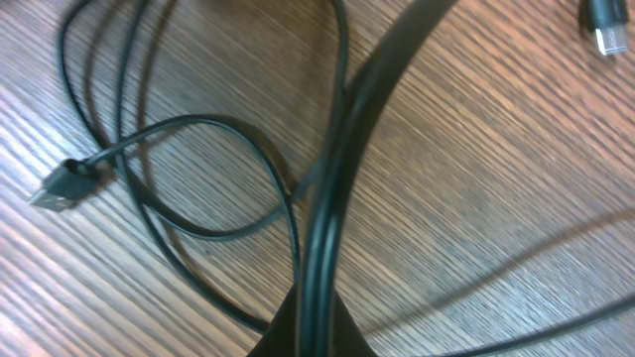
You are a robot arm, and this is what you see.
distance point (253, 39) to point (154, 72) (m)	0.043
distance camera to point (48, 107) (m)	0.137
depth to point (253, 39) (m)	0.122
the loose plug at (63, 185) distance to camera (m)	0.135
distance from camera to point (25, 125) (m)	0.140
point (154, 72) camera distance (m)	0.129
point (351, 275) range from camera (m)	0.129
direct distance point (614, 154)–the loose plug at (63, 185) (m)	0.213
